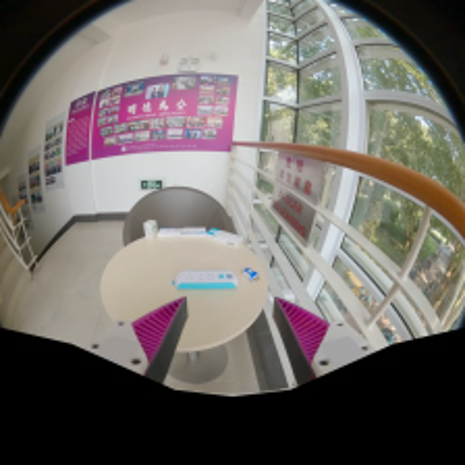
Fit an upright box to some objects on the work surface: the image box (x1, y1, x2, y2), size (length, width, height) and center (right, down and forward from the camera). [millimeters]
1. small blue packet: [243, 268, 259, 282], [43, 34, 20], [66, 141, 595] mm

